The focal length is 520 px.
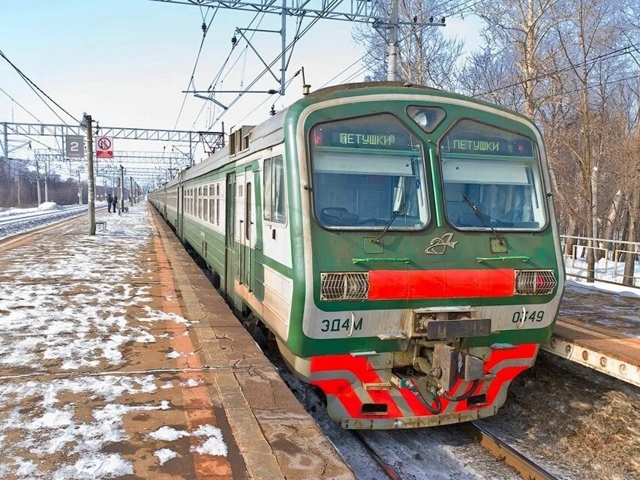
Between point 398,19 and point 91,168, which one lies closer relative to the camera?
point 398,19

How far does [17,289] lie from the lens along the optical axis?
28.3 feet

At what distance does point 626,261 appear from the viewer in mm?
14858

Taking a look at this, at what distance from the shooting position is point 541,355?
6.90 metres

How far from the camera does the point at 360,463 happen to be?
4982 mm

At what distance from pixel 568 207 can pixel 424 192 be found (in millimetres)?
19511

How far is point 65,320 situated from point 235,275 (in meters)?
2.28

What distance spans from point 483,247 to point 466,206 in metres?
0.44

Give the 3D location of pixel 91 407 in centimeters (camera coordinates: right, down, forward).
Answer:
(-175, 129, 404)

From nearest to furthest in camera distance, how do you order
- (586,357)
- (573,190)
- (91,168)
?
(586,357)
(91,168)
(573,190)

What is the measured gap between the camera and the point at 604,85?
18745mm

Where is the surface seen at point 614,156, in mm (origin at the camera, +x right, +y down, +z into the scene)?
(11536, -3281, 20191)

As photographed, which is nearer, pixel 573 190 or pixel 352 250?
pixel 352 250

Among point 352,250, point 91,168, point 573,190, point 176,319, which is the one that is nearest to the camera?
point 352,250

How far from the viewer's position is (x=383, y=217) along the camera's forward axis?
4.78 metres

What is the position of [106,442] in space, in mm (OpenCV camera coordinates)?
(-1419, 1352, 3494)

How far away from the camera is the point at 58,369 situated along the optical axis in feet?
16.0

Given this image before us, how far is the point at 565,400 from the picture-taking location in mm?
6296

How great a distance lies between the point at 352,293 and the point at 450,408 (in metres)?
1.57

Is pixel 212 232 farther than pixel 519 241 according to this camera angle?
Yes

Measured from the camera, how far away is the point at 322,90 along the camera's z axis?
528 cm

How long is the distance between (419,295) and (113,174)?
79.2 metres

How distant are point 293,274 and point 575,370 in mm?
4206
